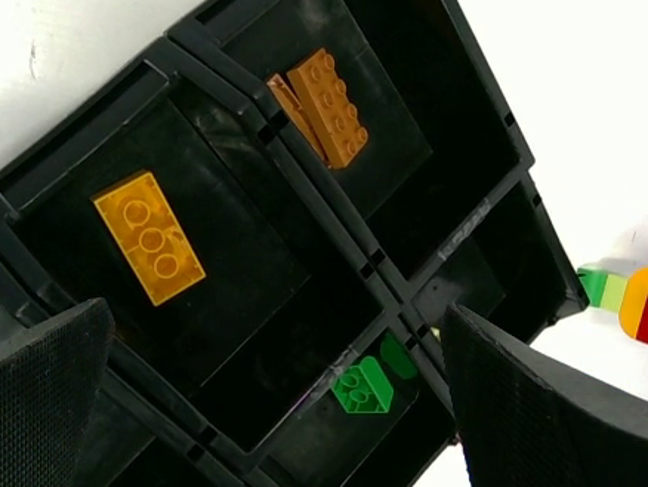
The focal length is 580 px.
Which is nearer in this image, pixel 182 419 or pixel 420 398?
pixel 182 419

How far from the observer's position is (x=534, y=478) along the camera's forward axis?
94 millimetres

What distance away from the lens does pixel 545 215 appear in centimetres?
37.4

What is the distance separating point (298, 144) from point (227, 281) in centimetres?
11.4

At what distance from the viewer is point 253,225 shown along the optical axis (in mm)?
345

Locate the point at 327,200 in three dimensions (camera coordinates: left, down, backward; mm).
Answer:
(-2, -21, -279)

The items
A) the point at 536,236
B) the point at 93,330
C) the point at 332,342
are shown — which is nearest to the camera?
the point at 93,330

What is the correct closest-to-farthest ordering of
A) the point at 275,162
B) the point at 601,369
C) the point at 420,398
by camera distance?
the point at 275,162 → the point at 420,398 → the point at 601,369

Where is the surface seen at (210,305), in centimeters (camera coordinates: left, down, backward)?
(6.7, 3.7, -34.1)

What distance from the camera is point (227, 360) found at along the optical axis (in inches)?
13.92

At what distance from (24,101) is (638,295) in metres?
0.50

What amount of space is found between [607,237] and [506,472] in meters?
0.50

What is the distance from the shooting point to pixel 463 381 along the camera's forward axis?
13.3cm

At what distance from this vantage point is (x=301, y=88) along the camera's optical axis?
322mm

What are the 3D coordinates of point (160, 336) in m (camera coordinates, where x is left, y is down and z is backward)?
(0.094, 0.054, -0.329)

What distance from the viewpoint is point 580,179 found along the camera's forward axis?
1.665 ft

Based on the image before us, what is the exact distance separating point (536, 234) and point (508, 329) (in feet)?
0.35

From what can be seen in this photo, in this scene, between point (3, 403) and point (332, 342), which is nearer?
point (3, 403)

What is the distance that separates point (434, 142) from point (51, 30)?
0.24 metres

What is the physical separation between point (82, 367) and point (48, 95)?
0.20 metres

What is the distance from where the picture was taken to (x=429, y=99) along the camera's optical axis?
0.36 meters

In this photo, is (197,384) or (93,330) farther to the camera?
(197,384)

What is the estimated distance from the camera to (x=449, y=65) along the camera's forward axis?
1.066 feet
